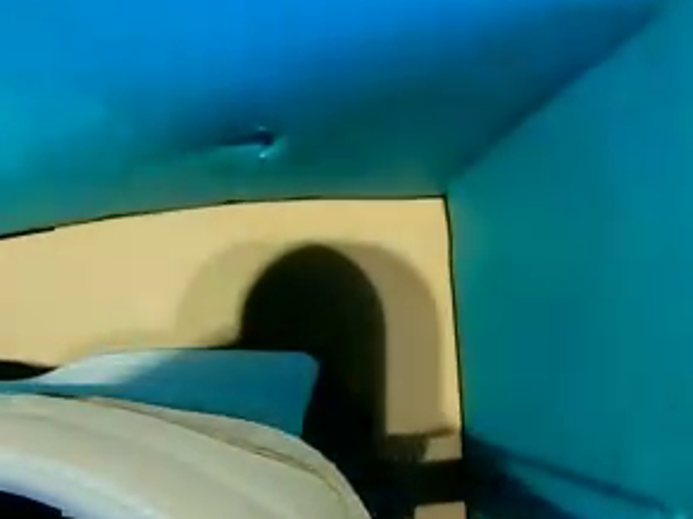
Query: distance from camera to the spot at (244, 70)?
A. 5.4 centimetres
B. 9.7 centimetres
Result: B. 9.7 centimetres
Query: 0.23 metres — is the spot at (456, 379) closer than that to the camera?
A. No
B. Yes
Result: B. Yes
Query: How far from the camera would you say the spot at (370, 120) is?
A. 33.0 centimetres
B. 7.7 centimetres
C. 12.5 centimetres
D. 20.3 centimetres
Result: C. 12.5 centimetres
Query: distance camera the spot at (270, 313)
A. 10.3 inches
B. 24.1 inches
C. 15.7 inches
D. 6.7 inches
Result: D. 6.7 inches
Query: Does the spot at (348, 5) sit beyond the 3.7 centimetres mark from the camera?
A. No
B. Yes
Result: B. Yes
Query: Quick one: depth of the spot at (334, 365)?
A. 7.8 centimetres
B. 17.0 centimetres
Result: B. 17.0 centimetres
